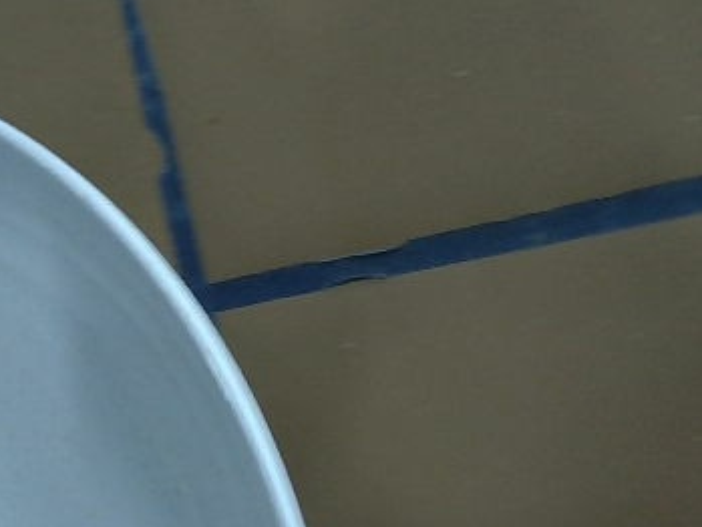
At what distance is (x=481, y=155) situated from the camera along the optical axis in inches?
11.40

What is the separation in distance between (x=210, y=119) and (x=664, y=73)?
0.14 m

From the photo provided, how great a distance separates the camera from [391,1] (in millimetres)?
295

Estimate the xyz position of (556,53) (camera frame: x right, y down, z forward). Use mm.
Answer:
(60, -62, 280)

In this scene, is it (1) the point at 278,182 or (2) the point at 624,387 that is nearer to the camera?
(2) the point at 624,387

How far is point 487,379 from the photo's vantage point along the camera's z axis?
0.29m

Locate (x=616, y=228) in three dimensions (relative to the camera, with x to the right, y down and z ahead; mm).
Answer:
(76, -10, 278)

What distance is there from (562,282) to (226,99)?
12.5 cm

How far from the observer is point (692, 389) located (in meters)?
0.28

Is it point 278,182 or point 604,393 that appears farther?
point 278,182

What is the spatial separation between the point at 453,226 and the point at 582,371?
5.7 centimetres

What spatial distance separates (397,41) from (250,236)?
0.08 meters

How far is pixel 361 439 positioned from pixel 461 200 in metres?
0.08

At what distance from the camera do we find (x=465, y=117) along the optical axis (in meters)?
0.29

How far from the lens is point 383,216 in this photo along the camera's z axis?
30.0 centimetres

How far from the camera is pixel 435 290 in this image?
297 millimetres

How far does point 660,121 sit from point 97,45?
19.3cm

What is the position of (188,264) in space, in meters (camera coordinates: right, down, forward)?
(-0.057, 0.000, 0.323)

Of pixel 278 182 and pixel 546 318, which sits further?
pixel 278 182

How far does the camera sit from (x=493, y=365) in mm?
292

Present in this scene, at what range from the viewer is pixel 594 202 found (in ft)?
0.92
